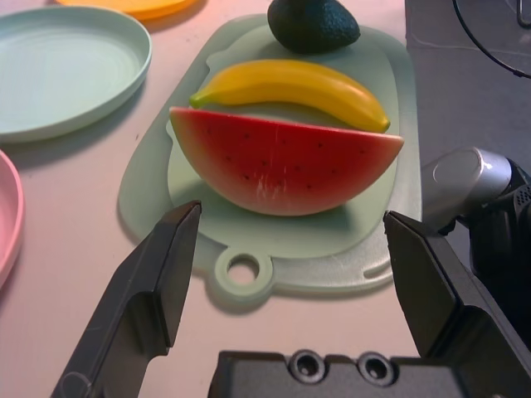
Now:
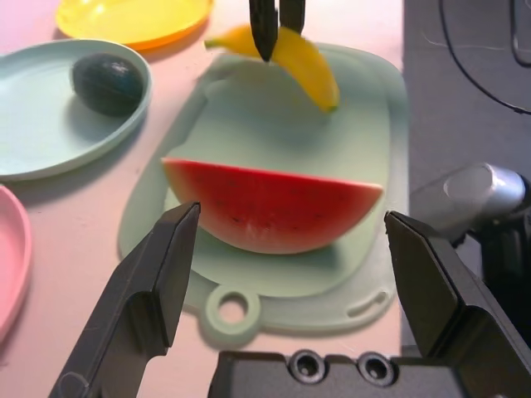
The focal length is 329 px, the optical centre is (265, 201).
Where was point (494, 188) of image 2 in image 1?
[481, 172]
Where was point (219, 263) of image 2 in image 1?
[226, 227]
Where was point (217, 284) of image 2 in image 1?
[226, 246]
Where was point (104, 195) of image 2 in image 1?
[100, 161]
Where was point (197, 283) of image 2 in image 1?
[204, 244]
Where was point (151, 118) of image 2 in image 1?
[148, 88]
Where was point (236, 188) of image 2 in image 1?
[250, 142]
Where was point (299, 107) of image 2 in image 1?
hidden
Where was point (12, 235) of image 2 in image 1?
[1, 199]
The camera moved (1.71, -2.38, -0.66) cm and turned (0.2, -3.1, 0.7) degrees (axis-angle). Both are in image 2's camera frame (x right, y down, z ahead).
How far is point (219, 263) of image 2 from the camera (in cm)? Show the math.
Match in image 1: (226, 227)
Lens distortion: small
Corrected for the turn = (226, 227) rotated by (-0.2, 3.1, -0.7) degrees = (244, 228)
Shift in y = 228 − 263 = -35 px
Pixels from centre = 228 − 201 = 27 px
Depth = (focal length × move down − pixels from centre × move ahead) ÷ shift = (329 × (-2.38) − 27 × (-0.66)) ÷ (-35) = (-783.02 − (-17.82)) ÷ (-35) = -765.2 ÷ (-35) = 21.9 cm
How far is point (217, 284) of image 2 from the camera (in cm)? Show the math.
Match in image 1: (226, 246)
Lens distortion: small
Corrected for the turn = (226, 246) rotated by (-0.2, 3.1, -0.7) degrees = (244, 247)
Shift in y = 247 − 284 = -37 px
Pixels from centre = 247 − 201 = 46 px
Depth = (focal length × move down − pixels from centre × move ahead) ÷ shift = (329 × (-2.38) − 46 × (-0.66)) ÷ (-37) = (-783.02 − (-30.36)) ÷ (-37) = -752.66 ÷ (-37) = 20.3 cm
